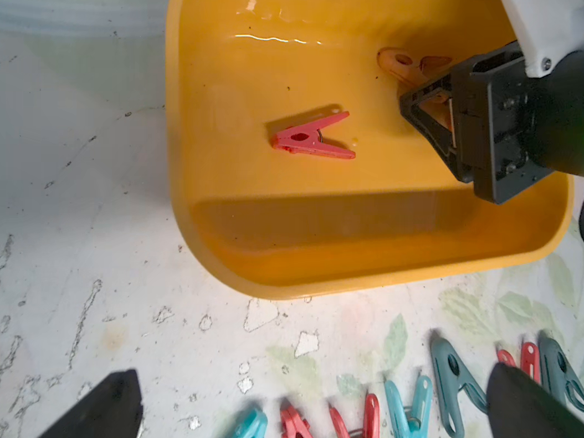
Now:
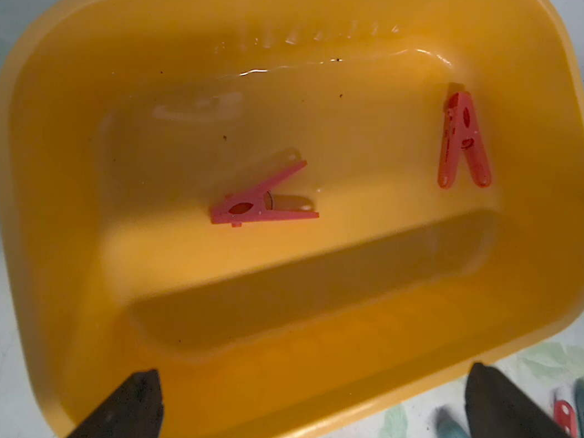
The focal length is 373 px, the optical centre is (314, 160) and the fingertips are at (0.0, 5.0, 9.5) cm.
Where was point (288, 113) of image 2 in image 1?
[338, 79]
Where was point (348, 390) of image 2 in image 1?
[356, 272]
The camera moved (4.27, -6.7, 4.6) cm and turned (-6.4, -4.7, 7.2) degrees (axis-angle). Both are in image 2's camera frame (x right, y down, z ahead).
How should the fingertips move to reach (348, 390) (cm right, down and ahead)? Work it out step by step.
Match in image 1: (356, 272)
Lens distortion: small
Corrected for the turn = (356, 272) rotated by (6.4, 4.7, -7.2) degrees = (397, 221)
Parallax in y = 221 − 390 = -169 px
Pixels from centre = 221 − 160 = 61 px
Depth = (focal length × move down − pixels from centre × move ahead) ÷ parallax = (373 × (-6.7) − 61 × 4.6) ÷ (-169) = (-2499.1 − 280.6) ÷ (-169) = -2779.7 ÷ (-169) = 16.4 cm
Right of the camera ≈ 1.5 cm
Down from the camera ≈ 9.4 cm
From the fingertips = (right, down, depth) − fingertips = (1.5, 9.4, 16.4) − (0.0, 5.0, 9.5) = (1.5, 4.4, 6.9) cm
Between the fingers? no
